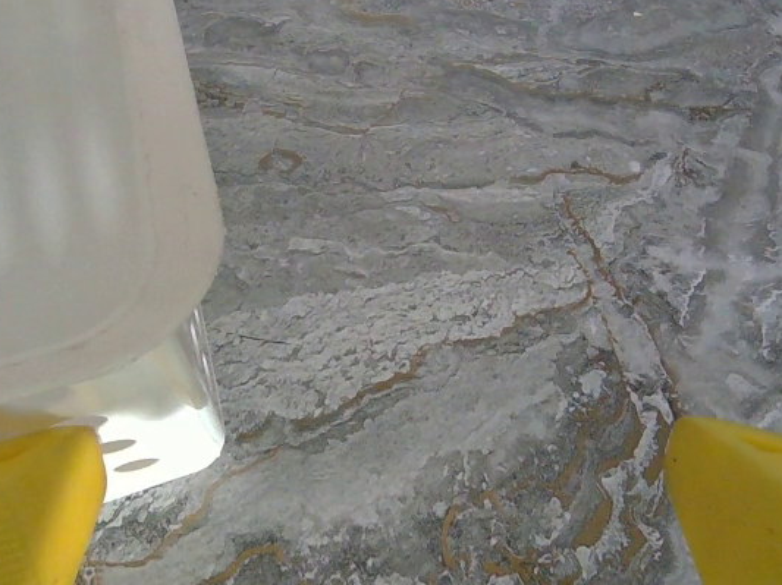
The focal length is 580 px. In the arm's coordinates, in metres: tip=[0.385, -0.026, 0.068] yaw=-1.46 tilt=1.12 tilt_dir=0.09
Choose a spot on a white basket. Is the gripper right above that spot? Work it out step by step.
White basket: at (65, 233)
Spot straight below the gripper: (380, 520)
Error right in the picture ~ -0.092 m
Error up in the picture ~ 0.077 m
Picture right, in the arm's axes = (cos(yaw), sin(yaw)) = (cos(-1.46), sin(-1.46)) = (0.111, -0.994)
Picture up, in the arm's axes = (-sin(yaw), cos(yaw)) = (0.994, 0.111)
Move = error right * picture right + error up * picture up = -0.092 * (0.111, -0.994) + 0.077 * (0.994, 0.111) = (0.066, 0.100) m
Goal = tip + move = (0.385, -0.026) + (0.066, 0.100) = (0.451, 0.074) m
Length of the move = sqrt(0.066**2 + 0.100**2) = 0.120 m
Lined up (within 0.02 m)? 0.120 >= 0.02, so no
